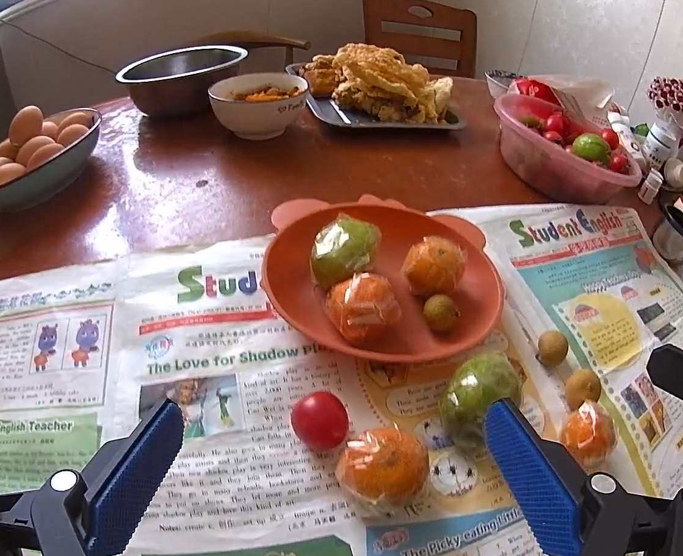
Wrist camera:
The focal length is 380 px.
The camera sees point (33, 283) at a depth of 22.5 cm.
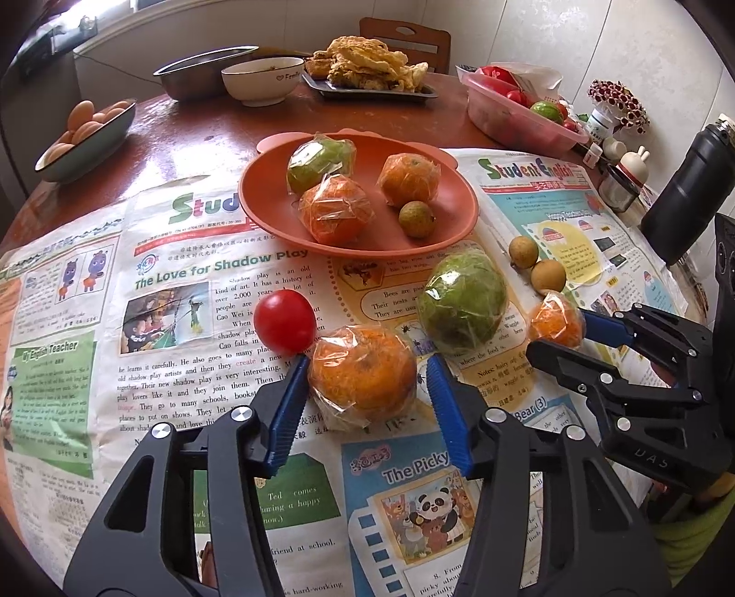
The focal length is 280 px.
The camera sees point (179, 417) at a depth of 10.1 cm.
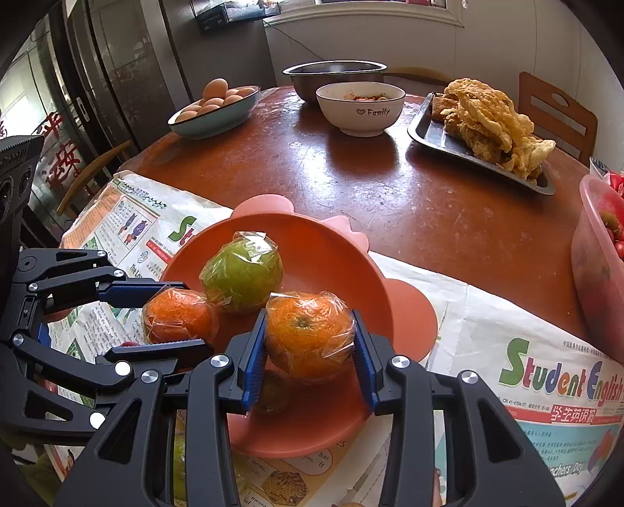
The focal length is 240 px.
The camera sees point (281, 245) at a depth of 16.2 cm.
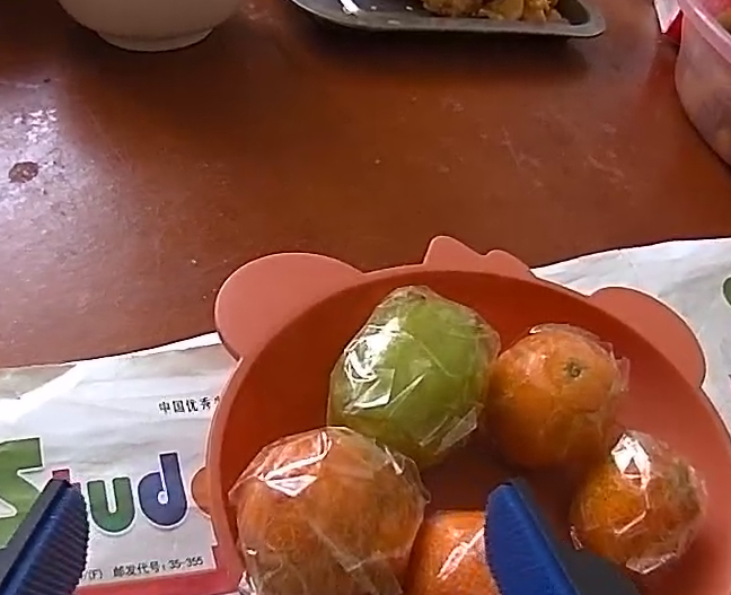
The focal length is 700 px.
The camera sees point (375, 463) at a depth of 15.0 cm.
